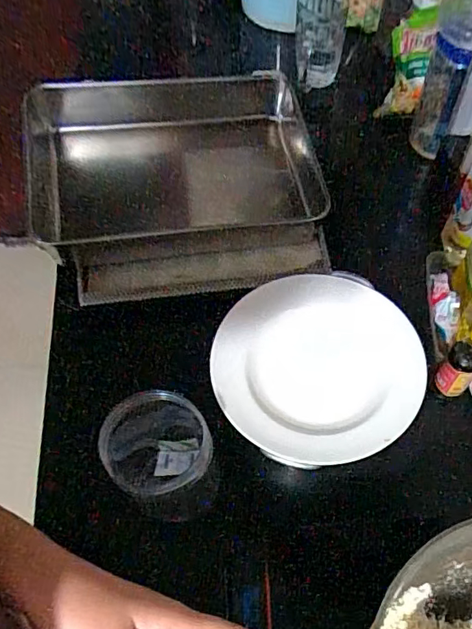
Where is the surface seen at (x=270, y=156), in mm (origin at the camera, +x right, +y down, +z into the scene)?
(62, -240, 868)

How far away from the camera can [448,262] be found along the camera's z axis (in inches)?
28.04

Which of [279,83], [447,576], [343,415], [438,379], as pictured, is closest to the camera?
[447,576]

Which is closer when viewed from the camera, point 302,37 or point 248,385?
point 248,385

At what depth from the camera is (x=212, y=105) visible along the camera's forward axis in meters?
0.856

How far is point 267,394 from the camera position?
50.8cm

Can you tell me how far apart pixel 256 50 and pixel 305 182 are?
1.330ft

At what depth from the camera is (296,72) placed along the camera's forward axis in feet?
3.222

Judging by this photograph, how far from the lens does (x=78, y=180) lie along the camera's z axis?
0.890 metres

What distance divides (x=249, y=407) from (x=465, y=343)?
0.255m

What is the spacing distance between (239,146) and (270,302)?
39.9cm

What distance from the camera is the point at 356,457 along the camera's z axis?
448 mm

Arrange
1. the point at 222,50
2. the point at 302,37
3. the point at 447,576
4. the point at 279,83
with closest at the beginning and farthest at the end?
the point at 447,576 < the point at 279,83 < the point at 302,37 < the point at 222,50

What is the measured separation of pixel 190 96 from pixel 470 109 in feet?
1.330

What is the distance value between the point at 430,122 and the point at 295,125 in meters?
0.212

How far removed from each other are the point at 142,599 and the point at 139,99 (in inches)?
28.88

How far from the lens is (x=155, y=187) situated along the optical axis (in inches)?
35.51

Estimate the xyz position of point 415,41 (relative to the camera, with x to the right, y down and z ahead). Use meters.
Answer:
(0.271, -0.390, 0.799)

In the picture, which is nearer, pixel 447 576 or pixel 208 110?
pixel 447 576

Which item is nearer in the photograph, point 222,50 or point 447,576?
point 447,576

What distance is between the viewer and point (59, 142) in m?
0.869

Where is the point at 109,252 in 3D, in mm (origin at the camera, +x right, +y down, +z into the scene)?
(-156, -70, 717)

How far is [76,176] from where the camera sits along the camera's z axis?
0.887 m
